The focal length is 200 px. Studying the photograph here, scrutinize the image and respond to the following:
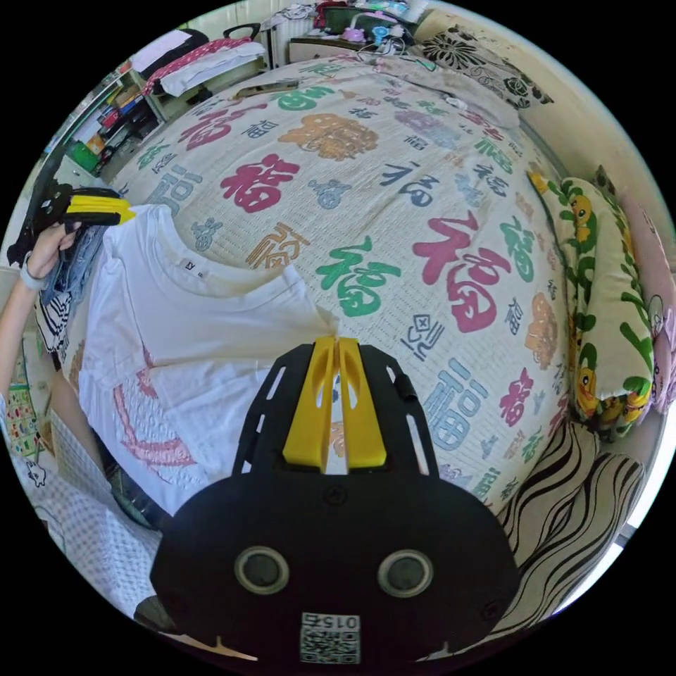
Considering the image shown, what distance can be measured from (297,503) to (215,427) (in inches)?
9.74

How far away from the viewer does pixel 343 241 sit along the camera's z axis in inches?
9.23

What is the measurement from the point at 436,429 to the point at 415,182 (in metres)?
0.385

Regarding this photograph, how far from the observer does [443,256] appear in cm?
24.9

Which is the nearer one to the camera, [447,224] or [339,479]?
[339,479]

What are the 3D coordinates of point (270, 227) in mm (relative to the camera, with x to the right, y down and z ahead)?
(-87, -151, 229)

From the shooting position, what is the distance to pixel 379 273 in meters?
0.238

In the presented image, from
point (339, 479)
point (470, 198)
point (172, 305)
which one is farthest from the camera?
point (470, 198)

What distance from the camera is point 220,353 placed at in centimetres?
22.0

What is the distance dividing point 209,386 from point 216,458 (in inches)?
4.43

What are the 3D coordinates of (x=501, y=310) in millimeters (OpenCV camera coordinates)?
(282, -52, 265)

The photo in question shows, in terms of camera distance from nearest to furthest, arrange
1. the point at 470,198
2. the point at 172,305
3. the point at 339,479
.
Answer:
the point at 339,479
the point at 172,305
the point at 470,198

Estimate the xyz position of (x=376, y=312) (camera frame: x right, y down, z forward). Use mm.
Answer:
(50, -36, 240)

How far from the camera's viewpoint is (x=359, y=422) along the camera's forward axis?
0.228 ft

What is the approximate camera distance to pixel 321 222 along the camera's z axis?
23.3 centimetres

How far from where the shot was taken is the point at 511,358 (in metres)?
0.272

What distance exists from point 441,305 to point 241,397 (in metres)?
0.289

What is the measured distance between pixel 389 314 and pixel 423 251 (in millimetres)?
107

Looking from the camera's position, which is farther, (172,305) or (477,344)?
(477,344)

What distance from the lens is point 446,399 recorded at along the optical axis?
25.6cm

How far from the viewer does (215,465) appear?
0.227 m

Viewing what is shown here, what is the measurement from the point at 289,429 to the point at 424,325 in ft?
0.757

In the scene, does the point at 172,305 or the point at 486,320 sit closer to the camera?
the point at 172,305
